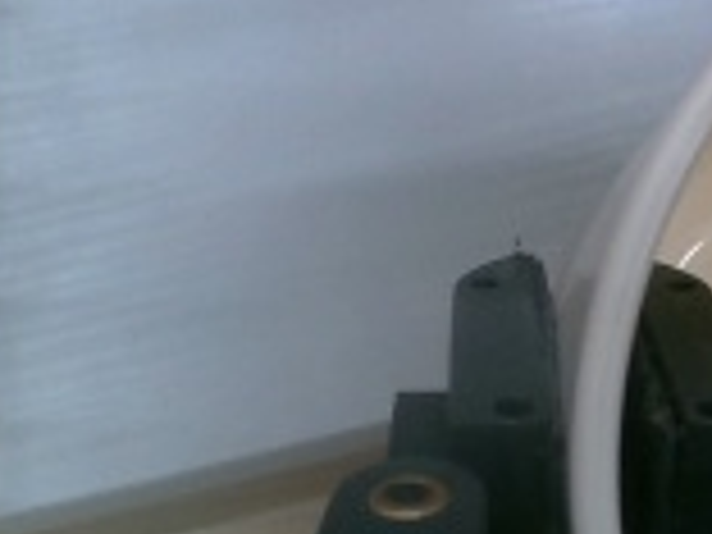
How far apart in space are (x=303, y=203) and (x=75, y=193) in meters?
0.045

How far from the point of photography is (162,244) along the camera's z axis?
0.192m

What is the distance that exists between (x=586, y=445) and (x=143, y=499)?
0.108m

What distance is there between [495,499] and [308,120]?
13.6cm

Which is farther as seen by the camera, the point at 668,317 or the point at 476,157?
the point at 476,157

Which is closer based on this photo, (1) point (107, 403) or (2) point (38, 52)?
(1) point (107, 403)

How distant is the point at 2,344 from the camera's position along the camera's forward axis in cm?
18.5

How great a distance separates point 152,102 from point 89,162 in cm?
1.8

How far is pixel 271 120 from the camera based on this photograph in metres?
0.205

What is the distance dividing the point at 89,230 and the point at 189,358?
36 millimetres

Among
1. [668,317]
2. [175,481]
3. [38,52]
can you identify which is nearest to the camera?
[668,317]

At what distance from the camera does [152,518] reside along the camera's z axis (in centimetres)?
18.1

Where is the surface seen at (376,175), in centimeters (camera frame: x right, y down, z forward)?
(0.5, -1.8, 19.4)

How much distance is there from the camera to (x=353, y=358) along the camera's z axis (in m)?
0.174

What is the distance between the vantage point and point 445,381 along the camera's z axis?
0.552ft

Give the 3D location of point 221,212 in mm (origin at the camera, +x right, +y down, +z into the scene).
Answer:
(-25, -10, 194)

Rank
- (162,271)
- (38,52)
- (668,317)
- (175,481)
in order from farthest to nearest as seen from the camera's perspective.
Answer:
(38,52)
(162,271)
(175,481)
(668,317)

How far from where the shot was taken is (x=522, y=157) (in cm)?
19.2

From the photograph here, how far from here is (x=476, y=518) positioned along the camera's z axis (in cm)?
7.0

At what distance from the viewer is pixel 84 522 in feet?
0.596

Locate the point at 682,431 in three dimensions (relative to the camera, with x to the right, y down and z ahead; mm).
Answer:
(25, 13, 74)

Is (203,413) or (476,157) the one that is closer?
(203,413)
